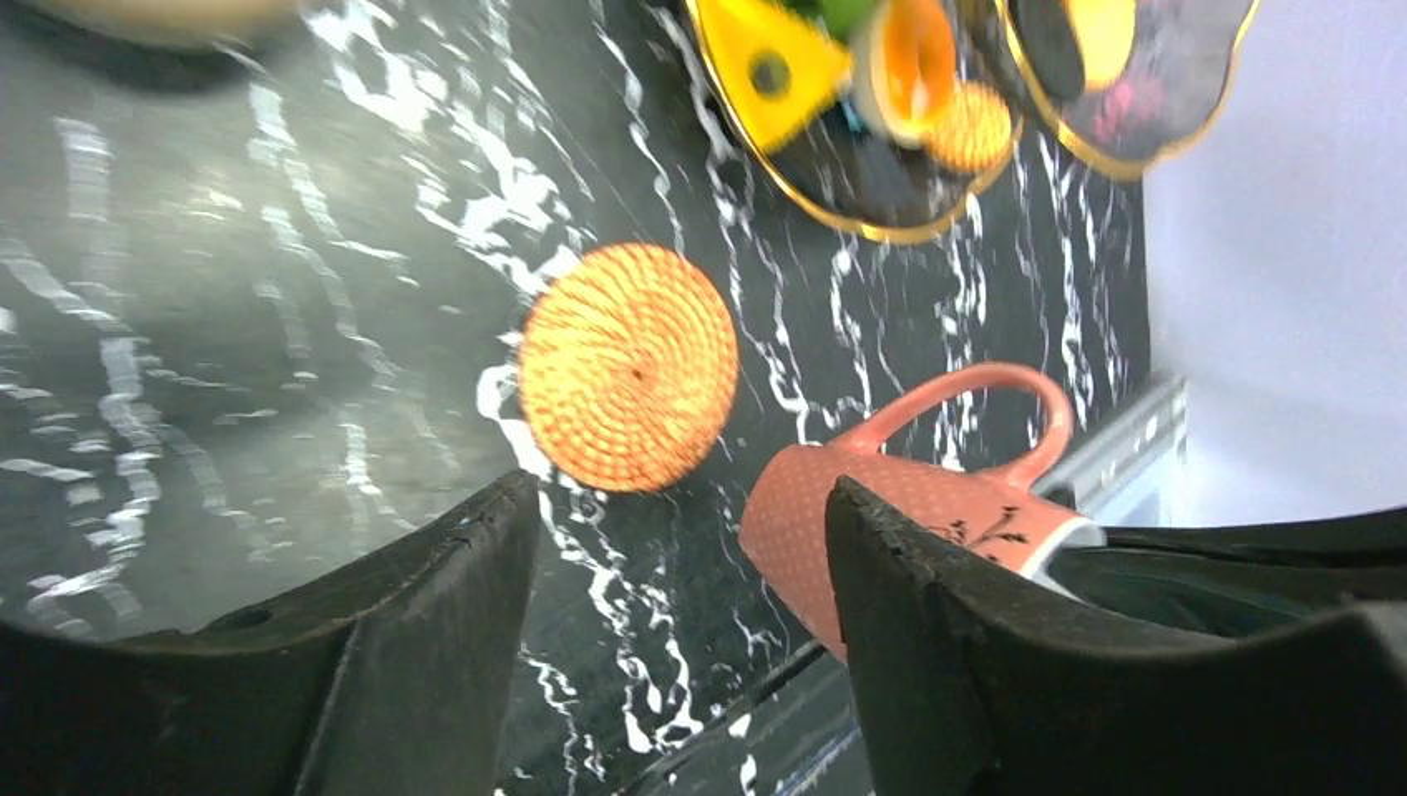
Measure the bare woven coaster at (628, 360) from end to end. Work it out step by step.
True size ≈ 10.6 cm
Opposite edges: (628, 244), (628, 490)
Apparent size = 490 − 244 = 246 px
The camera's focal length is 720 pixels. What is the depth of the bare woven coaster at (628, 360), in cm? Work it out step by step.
Distance from the camera = focal length × true size ÷ apparent size = 720 × 10.6 ÷ 246 = 31.0 cm
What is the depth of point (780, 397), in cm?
36.8
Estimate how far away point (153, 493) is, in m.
0.223
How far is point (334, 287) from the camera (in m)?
0.244
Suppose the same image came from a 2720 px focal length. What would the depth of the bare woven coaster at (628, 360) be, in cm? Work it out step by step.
Distance from the camera = focal length × true size ÷ apparent size = 2720 × 10.6 ÷ 246 = 117.2 cm
